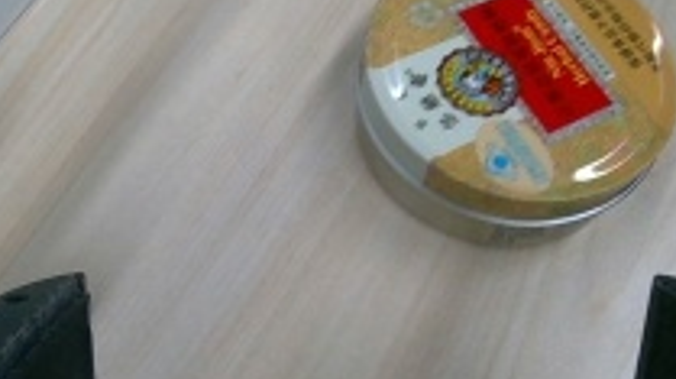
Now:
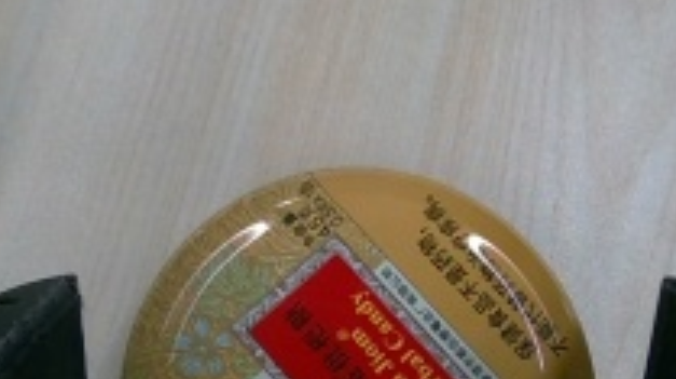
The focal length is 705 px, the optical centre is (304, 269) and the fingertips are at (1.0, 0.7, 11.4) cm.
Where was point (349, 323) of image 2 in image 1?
[522, 24]
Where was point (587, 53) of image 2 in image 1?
out of view
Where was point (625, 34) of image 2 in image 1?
out of view
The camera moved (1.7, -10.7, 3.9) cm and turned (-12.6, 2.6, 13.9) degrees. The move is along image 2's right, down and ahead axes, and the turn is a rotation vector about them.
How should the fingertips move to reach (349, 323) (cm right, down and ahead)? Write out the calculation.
In image 1: (522, 24)
Lens distortion: small
With the camera's turn undone = (522, 24) rotated by (12.6, -2.6, -13.9) degrees = (419, -211)
Shift in y = -211 - 323 = -534 px
Pixels from centre = -211 - 269 = -480 px
Depth = (focal length * move down - pixels from centre * move ahead) / shift = (705 * (-10.7) - (-480) * 3.9) / (-534) = (-7543.5 - (-1872)) / (-534) = -5671.5 / (-534) = 10.6 cm
Right of the camera = (x - centre x) * depth / focal length = (349 - 304) * 10.6 / 705 = 0.7 cm
Down from the camera = (y - centre y) * depth / focal length = (323 - 269) * 10.6 / 705 = 0.8 cm
From the fingertips = (right, down, depth) - fingertips = (0.7, 0.8, 10.6) - (1.0, 0.7, 11.4) = (-0.3, 0.1, -0.8) cm
Is that point where the fingertips would close? yes
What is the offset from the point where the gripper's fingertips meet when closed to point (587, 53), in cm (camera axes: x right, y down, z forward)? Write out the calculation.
In image 1: out of view, so can't triangulate
Depth by eye: about 13.9 cm
Right of the camera = (x - centre x) * depth / focal length = (587 - 304) * 13.9 / 705 = 5.6 cm
Down from the camera = (y - centre y) * depth / focal length = (53 - 269) * 13.9 / 705 = -4.3 cm
From the fingertips = (right, down, depth) - fingertips = (5.6, -4.3, 13.9) - (1.0, 0.7, 11.4) = (4.6, -5.0, 2.5) cm
Is that point where the fingertips would close? no
